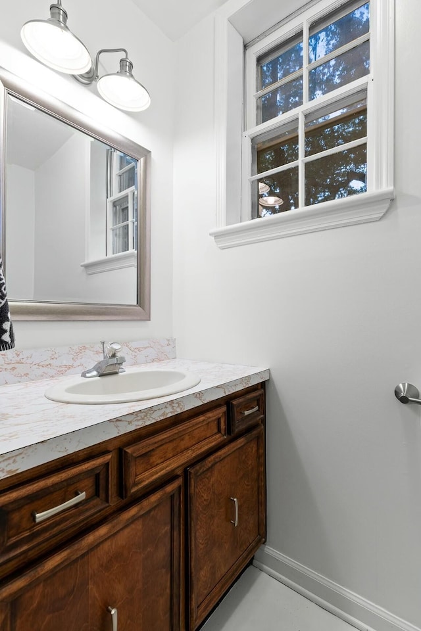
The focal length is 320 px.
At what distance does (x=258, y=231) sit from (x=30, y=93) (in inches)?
39.5

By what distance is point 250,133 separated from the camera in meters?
1.64

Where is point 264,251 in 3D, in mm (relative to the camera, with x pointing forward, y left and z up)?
(1419, -236, 282)

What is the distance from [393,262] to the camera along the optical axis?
43.8 inches

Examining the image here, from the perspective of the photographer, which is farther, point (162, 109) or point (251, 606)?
point (162, 109)

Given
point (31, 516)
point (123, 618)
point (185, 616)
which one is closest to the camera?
point (31, 516)

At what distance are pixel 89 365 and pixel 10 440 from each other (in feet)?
2.44

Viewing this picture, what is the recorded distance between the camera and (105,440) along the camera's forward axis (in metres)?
0.73

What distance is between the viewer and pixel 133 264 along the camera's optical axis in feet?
5.15

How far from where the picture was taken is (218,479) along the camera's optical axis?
1099mm

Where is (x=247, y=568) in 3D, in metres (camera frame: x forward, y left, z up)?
(1.42, -0.16, -1.11)

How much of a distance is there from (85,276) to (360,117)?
4.35ft

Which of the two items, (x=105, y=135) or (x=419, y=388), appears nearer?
(x=419, y=388)

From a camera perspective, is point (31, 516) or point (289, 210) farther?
point (289, 210)

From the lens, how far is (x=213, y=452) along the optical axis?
1.08 metres

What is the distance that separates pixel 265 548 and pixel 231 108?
2.05 meters

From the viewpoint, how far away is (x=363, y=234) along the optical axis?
1.17 metres

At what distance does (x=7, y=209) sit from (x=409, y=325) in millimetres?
1444

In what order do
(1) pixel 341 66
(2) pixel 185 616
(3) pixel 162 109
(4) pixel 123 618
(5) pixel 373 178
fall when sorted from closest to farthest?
(4) pixel 123 618
(2) pixel 185 616
(5) pixel 373 178
(1) pixel 341 66
(3) pixel 162 109

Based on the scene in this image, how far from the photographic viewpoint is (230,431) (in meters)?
1.16

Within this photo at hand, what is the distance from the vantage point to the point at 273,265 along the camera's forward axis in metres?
1.39

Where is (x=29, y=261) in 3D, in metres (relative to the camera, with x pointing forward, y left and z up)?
(1.20, 0.67, 0.20)

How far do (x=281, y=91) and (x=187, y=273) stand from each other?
39.7 inches
